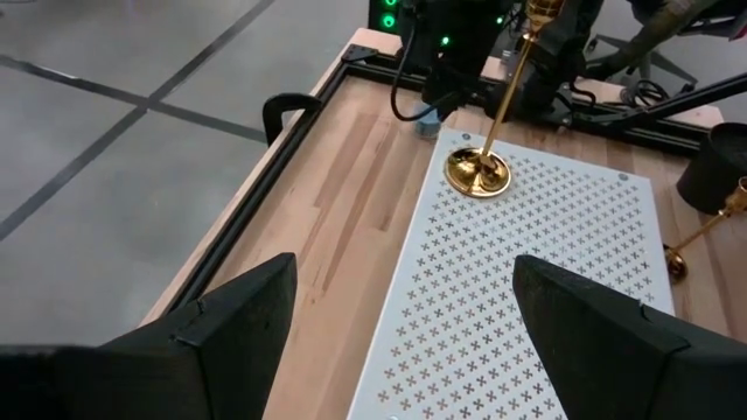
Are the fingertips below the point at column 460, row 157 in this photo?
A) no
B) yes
B
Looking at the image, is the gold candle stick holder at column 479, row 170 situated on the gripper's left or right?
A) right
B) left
A
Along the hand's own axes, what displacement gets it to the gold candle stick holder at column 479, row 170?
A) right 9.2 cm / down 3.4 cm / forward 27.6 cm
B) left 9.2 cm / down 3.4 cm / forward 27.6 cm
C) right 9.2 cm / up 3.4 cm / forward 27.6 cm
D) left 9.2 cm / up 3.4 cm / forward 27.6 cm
A
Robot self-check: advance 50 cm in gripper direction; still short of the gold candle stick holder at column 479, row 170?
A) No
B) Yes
A
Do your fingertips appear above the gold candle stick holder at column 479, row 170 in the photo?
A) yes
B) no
B
